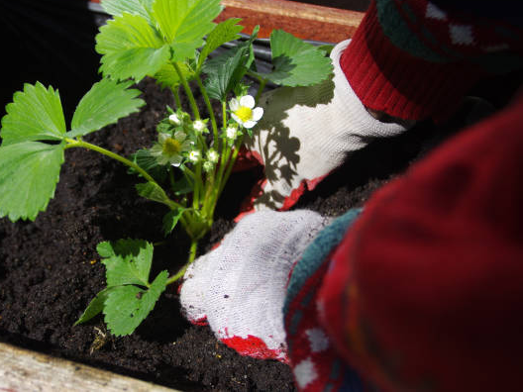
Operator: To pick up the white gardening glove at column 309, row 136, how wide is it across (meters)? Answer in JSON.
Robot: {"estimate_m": 0.088}
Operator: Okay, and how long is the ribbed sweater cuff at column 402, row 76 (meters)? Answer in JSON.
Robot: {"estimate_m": 0.091}
